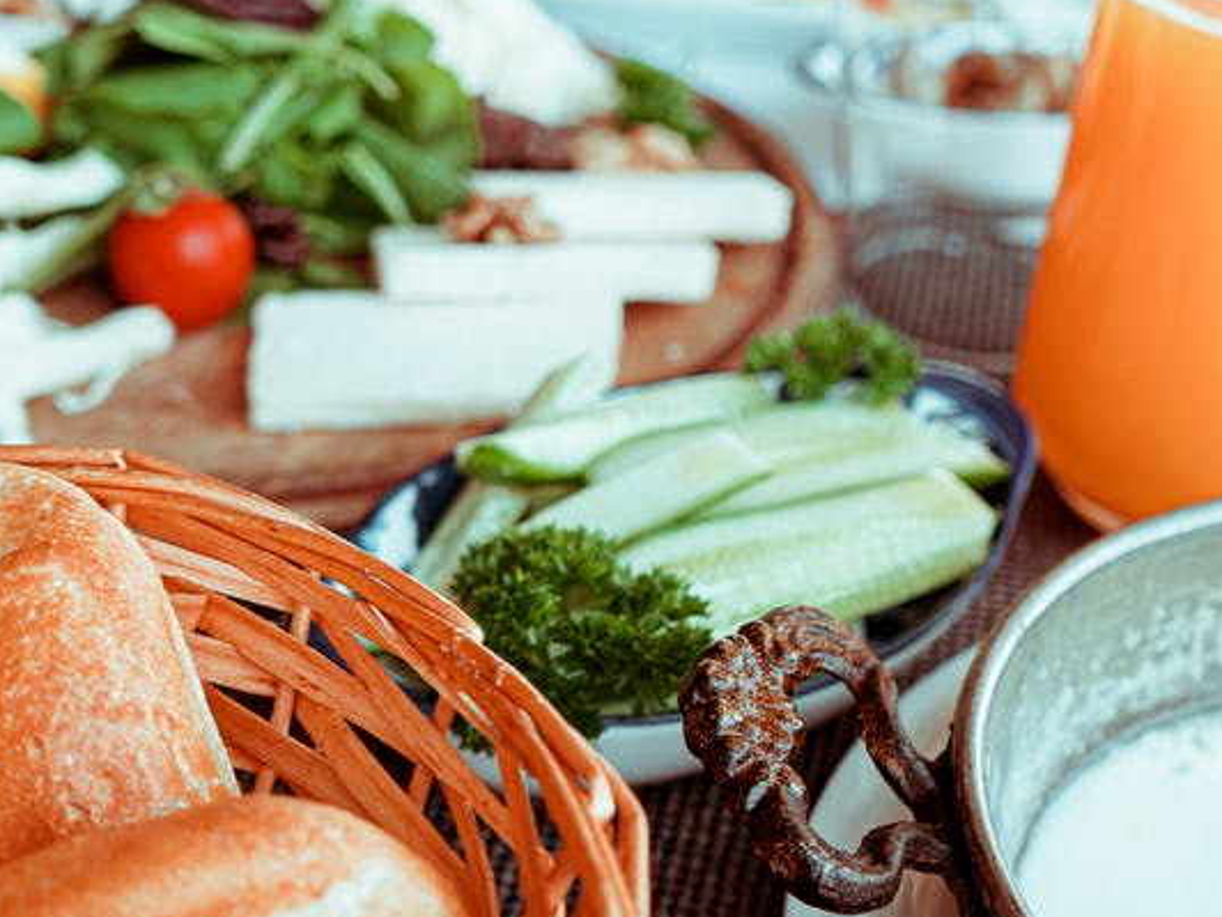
Q: Answer this for the image: the blue-rimmed plate at (885, 628) closer to the camera than point (961, 247)? (Y/N)
A: Y
Q: From where this photo was taken, how far away is point (869, 582), in cm?
A: approximately 45.0 cm
Q: Depth reading at point (221, 47), in cm?
A: approximately 63.7 cm
Q: How far off is point (834, 224) from whoever took this picture, in cm?
A: approximately 66.3 cm
Q: Between point (869, 582) and the blue-rimmed plate at (885, 628), how far is it, in cm?
A: approximately 1.2 cm
